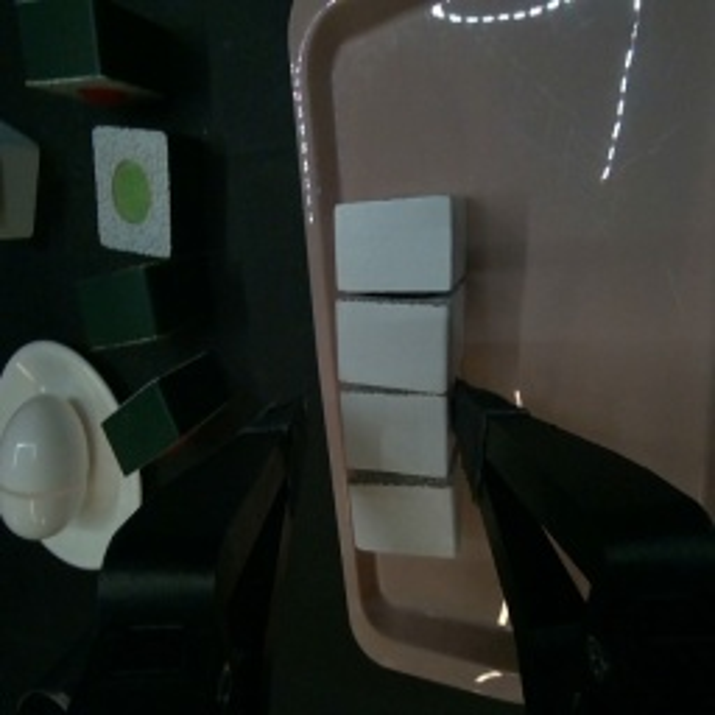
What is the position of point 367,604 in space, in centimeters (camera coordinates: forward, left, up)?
(20.1, -0.5, -8.5)

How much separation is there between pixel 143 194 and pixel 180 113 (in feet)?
0.11

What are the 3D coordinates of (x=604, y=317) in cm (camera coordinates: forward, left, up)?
(15.9, -9.0, 1.1)

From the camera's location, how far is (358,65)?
0.17 m

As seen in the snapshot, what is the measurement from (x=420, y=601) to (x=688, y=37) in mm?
189

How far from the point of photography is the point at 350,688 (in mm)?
229

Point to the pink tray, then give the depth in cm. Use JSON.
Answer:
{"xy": [573, 339], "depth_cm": 16.3}

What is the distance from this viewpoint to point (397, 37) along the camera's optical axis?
166 millimetres

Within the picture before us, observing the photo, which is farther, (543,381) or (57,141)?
(57,141)

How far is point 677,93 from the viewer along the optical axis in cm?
14.1

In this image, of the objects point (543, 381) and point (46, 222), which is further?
point (46, 222)

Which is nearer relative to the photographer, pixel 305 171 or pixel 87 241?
pixel 305 171

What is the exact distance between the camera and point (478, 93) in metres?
0.16

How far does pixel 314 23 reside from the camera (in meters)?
0.17

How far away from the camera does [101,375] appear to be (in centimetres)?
25.6

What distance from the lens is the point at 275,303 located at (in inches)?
8.19

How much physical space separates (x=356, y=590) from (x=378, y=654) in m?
0.03

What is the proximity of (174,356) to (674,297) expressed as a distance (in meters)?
0.22

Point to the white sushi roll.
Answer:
(397, 372)
